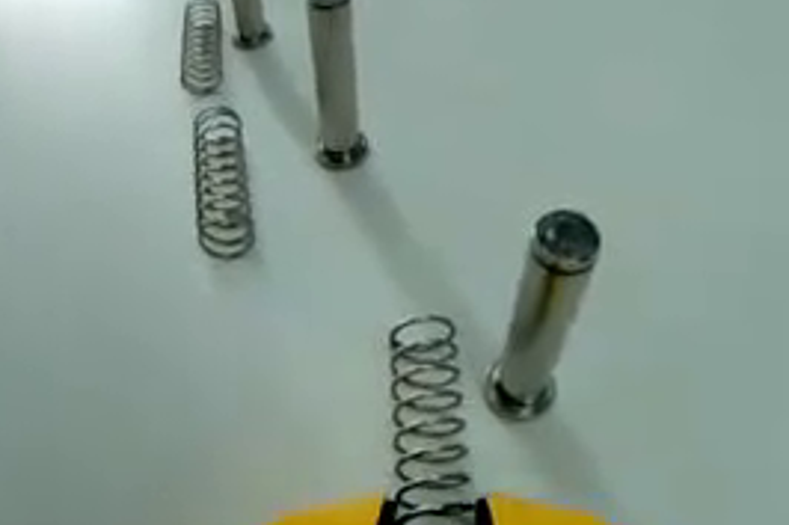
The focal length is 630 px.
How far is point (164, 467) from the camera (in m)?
0.123
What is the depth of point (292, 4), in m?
0.257
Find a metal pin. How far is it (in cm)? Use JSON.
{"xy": [330, 4], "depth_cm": 15.0}
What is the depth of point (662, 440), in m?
0.132
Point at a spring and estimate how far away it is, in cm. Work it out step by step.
Pixel: (422, 348)
Edges: (393, 436), (464, 430)
Apparent size = √((464 − 393)² + (436 − 430)²) = 71 px
Real size ≈ 1.6 cm
Distance from the camera = focal length × real size ÷ apparent size = 630 × 1.6 ÷ 71 = 14.2 cm
